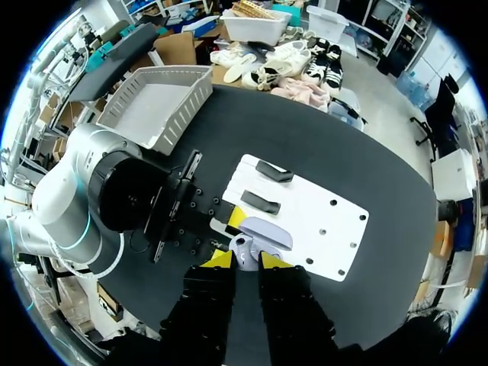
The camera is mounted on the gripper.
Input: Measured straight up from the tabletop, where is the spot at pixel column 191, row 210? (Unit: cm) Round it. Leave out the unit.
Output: 15
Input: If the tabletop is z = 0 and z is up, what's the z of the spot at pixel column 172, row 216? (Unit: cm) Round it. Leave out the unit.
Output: 16
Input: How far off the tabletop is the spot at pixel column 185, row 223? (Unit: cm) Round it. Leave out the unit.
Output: 15
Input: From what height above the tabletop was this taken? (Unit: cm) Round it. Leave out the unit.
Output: 30
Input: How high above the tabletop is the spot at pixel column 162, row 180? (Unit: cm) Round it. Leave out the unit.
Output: 17
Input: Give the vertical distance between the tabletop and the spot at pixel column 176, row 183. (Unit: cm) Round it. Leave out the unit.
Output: 16
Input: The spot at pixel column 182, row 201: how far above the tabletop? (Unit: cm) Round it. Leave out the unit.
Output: 16
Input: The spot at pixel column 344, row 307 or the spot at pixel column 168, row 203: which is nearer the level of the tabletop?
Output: spot at pixel column 344, row 307
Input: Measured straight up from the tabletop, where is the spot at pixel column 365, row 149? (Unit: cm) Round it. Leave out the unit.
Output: 0
